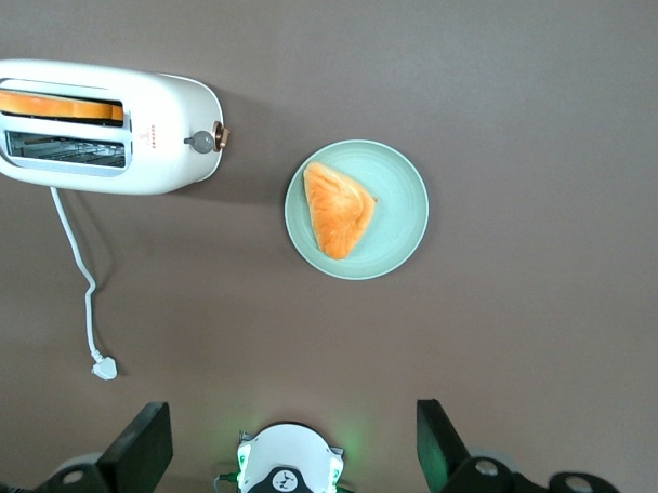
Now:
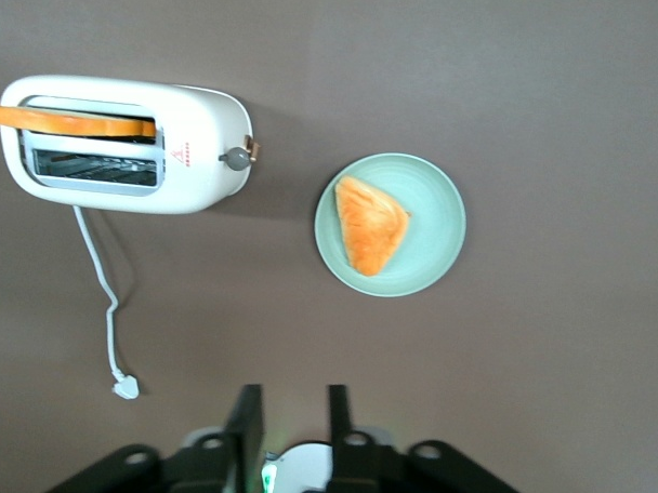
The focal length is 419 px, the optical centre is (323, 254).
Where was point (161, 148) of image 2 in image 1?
[129, 131]
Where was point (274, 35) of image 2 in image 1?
[244, 24]
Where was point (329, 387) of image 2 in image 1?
[301, 369]
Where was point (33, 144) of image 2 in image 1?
[5, 126]
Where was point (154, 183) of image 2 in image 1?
[123, 164]
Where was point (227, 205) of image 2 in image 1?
[201, 191]
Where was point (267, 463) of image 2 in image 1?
[243, 443]
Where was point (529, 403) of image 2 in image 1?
[494, 385]
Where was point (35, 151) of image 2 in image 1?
[7, 133]
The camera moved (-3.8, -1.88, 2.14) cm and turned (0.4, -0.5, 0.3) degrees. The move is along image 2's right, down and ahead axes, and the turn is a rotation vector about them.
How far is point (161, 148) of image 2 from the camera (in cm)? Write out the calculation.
In image 1: (129, 131)
Lens distortion: small
With the camera's turn undone = (129, 131) rotated by (-0.4, 0.5, -0.3) degrees = (133, 136)
Disparity in x = 133 - 161 = -28 px
Pixels from centre = 133 - 323 = -190 px
Depth = (focal length · move right - pixels from centre · move ahead) / disparity = (419 · (-3.8) - (-190) · 2.14) / (-28) = (-1592.2 - (-406.6)) / (-28) = -1185.6 / (-28) = 42.3 cm
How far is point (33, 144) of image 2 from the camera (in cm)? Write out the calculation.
In image 1: (5, 126)
Lens distortion: small
With the camera's turn undone = (5, 126) rotated by (-0.4, 0.5, -0.3) degrees = (11, 132)
Disparity in x = 11 - 33 = -22 px
Pixels from centre = 11 - 323 = -312 px
Depth = (focal length · move right - pixels from centre · move ahead) / disparity = (419 · (-3.8) - (-312) · 2.14) / (-22) = (-1592.2 - (-667.68)) / (-22) = -924.52 / (-22) = 42.0 cm
